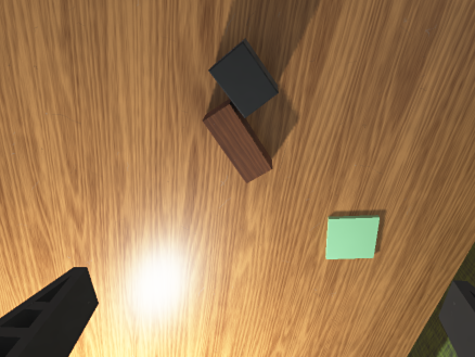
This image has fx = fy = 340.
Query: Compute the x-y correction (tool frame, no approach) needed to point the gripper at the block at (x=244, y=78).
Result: Left: 31 millimeters, then up: 12 millimeters
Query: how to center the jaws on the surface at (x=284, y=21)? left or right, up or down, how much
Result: Right: 10 millimeters, then up: 62 millimeters
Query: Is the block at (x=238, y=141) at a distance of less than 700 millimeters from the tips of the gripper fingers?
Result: Yes
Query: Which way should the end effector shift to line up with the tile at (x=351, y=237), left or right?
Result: Right
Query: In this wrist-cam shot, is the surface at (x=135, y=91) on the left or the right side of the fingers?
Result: Left
